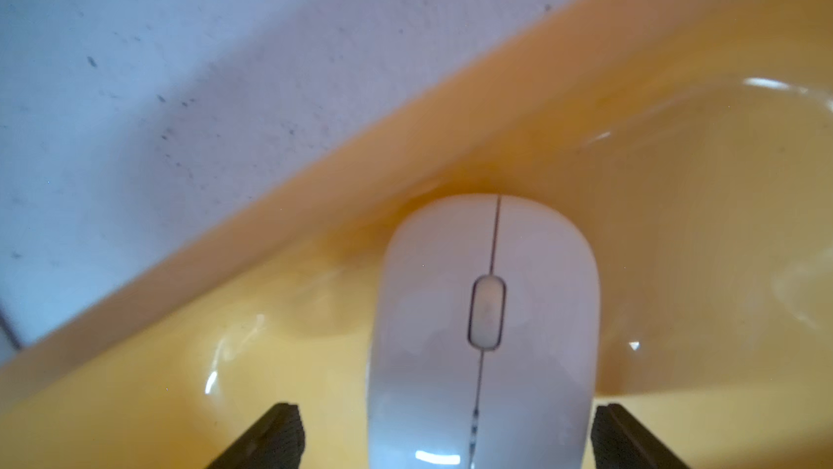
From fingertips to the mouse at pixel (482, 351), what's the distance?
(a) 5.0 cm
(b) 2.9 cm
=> b
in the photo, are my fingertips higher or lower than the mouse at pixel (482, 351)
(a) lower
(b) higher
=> a
